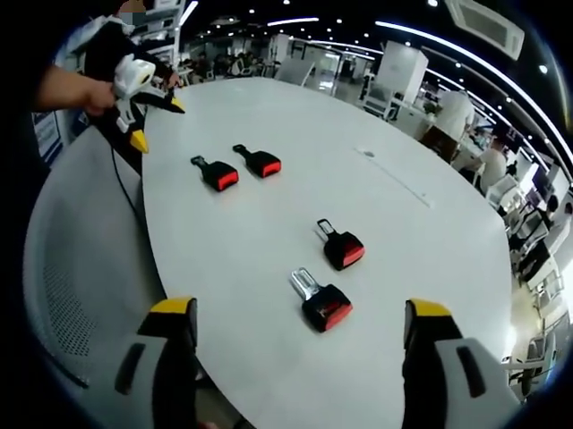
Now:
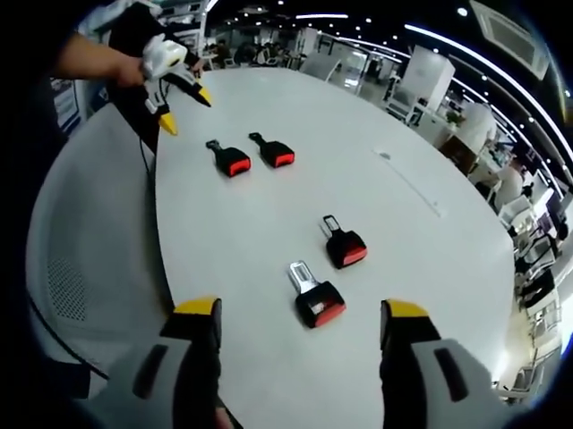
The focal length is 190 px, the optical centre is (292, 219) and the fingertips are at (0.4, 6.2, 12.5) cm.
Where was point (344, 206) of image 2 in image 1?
[335, 209]
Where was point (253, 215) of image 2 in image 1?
[247, 227]
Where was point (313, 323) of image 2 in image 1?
[323, 327]
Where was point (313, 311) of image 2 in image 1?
[322, 315]
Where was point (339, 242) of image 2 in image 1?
[336, 245]
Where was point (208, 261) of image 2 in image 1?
[205, 277]
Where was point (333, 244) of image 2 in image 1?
[330, 247]
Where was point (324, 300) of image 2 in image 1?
[330, 303]
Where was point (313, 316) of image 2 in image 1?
[323, 320]
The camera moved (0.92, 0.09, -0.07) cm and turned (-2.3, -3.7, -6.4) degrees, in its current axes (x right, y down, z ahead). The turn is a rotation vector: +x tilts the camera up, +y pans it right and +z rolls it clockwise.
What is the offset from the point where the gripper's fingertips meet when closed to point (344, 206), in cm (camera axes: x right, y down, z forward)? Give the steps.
In image 1: (335, 209)
Lens distortion: small
Corrected for the turn = (335, 209) rotated by (2.3, 3.7, 6.4) degrees = (350, 207)
Shift in x = 350 - 344 = 6 px, too small to triangulate
Depth ≈ 33.5 cm
Right of the camera ≈ 9.4 cm
Down from the camera ≈ -2.3 cm
Offset = (right, down, depth) - fingertips = (9.4, -2.3, 33.5) - (0.4, 6.2, 12.5) = (9.0, -8.5, 21.0) cm
Between the fingers? no
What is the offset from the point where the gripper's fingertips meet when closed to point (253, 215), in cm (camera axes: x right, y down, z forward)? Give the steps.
In image 1: (247, 227)
Lens distortion: small
Corrected for the turn = (247, 227) rotated by (2.3, 3.7, 6.4) degrees = (260, 215)
Shift in x = 260 - 253 = 7 px, too small to triangulate
Depth ≈ 29.0 cm
Right of the camera = (x - centre x) · depth / focal length = (253 - 292) · 29.0 / 190 = -6.0 cm
Down from the camera = (y - centre y) · depth / focal length = (215 - 219) · 29.0 / 190 = -0.6 cm
Offset = (right, down, depth) - fingertips = (-6.0, -0.6, 29.0) - (0.4, 6.2, 12.5) = (-6.4, -6.8, 16.5) cm
Between the fingers? no
